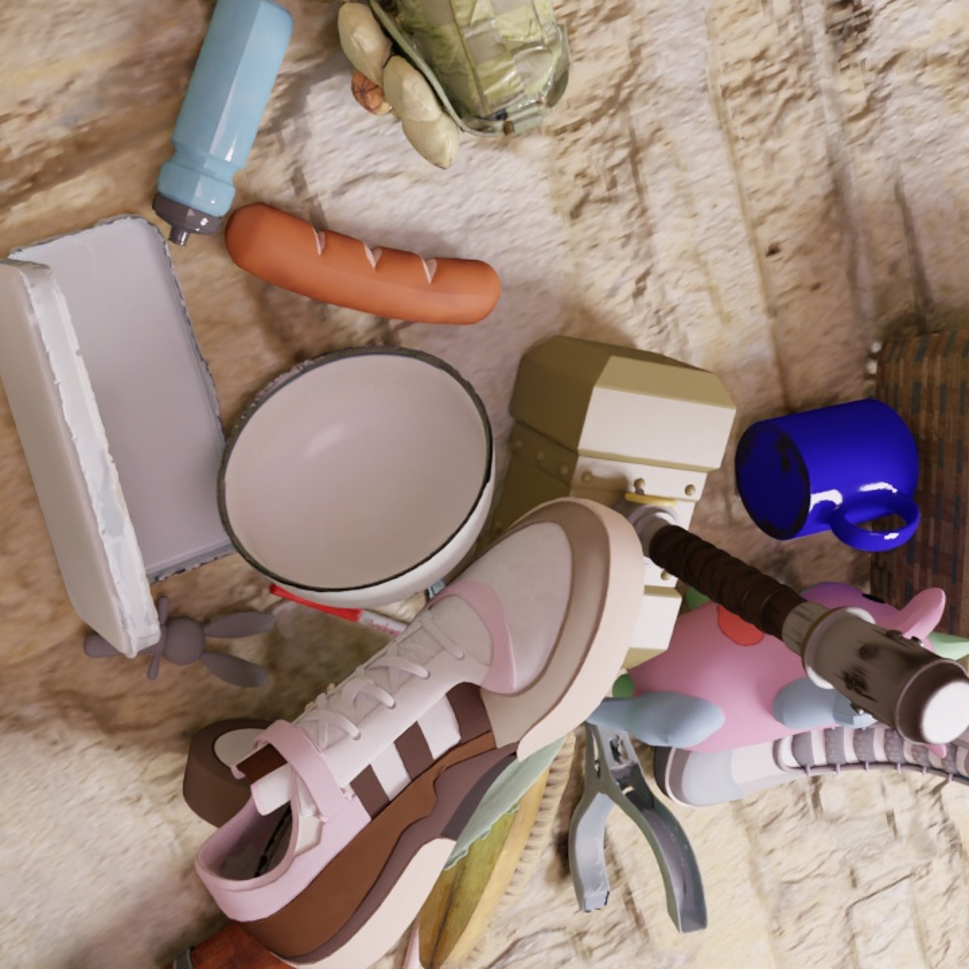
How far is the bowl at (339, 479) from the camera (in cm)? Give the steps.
Edge pixels: (218, 477), (493, 477)
Real size ~ 15.2 cm
Apparent size = 493 - 218 = 275 px
Focal length ~ 1230 px
Distance from the camera = focal length * real size / apparent size = 1230 * 15.2 / 275 = 68.0 cm
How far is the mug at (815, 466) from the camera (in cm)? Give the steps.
Edge pixels: (734, 472), (918, 472)
Real size ~ 12.0 cm
Apparent size = 918 - 734 = 184 px
Distance from the camera = focal length * real size / apparent size = 1230 * 12.0 / 184 = 80.2 cm
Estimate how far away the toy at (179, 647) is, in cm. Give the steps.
Edge pixels: (83, 649), (264, 669)
Real size ~ 10.7 cm
Apparent size = sqrt((264 - 83)**2 + (669 - 649)**2) = 182 px
Distance from the camera = focal length * real size / apparent size = 1230 * 10.7 / 182 = 72.3 cm
